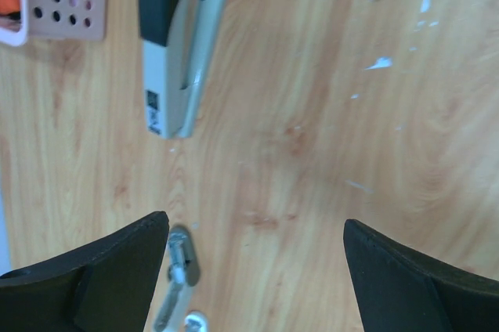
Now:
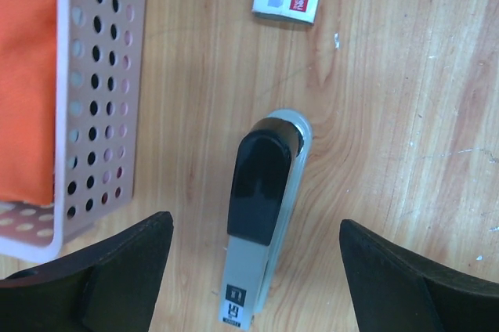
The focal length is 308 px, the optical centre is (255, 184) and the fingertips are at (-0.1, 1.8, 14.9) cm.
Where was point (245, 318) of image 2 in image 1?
[163, 125]
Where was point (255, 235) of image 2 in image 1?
[155, 35]
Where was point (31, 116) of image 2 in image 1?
out of view
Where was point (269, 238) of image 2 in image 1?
[165, 37]
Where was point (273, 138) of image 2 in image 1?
out of view
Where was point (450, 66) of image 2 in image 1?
out of view
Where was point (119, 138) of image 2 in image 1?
out of view
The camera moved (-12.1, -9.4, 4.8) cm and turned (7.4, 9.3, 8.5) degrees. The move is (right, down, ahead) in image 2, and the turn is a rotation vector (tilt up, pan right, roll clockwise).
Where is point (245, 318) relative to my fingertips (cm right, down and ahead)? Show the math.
Same point in image 1: (163, 125)
Lens distortion: small
With the camera's turn undone = (163, 125) rotated by (-7.4, -9.3, -8.5) degrees = (102, 182)
Parallax in x = 102 - 245 = -143 px
Pixels from centre = 102 - 255 = -153 px
Depth = (focal length * move right - pixels from centre * move ahead) / parallax = (308 * (-12.1) - (-153) * 4.8) / (-143) = (-3726.8 - (-734.4)) / (-143) = -2992.4 / (-143) = 20.9 cm
Right of the camera = (x - centre x) * depth / focal length = (245 - 255) * 20.9 / 308 = -0.7 cm
Down from the camera = (y - centre y) * depth / focal length = (318 - 184) * 20.9 / 308 = 9.1 cm
Offset = (right, down, depth) - fingertips = (-0.7, 9.1, 20.9) - (-0.1, 1.8, 14.9) = (-0.6, 7.3, 6.0) cm
Is that point where the fingertips would close? no
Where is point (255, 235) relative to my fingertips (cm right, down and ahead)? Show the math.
Same point in image 1: (155, 35)
Lens distortion: small
With the camera's turn undone = (155, 35) rotated by (-7.4, -9.3, -8.5) degrees = (84, 93)
Parallax in x = 84 - 255 = -171 px
Pixels from centre = 84 - 255 = -171 px
Depth = (focal length * move right - pixels from centre * move ahead) / parallax = (308 * (-12.1) - (-171) * 4.8) / (-171) = (-3726.8 - (-820.8)) / (-171) = -2906 / (-171) = 17.0 cm
Right of the camera = (x - centre x) * depth / focal length = (255 - 255) * 17.0 / 308 = 0.0 cm
Down from the camera = (y - centre y) * depth / focal length = (235 - 184) * 17.0 / 308 = 2.8 cm
Offset = (right, down, depth) - fingertips = (0.0, 2.8, 17.0) - (-0.1, 1.8, 14.9) = (0.1, 1.0, 2.1) cm
Is that point where the fingertips would close? no
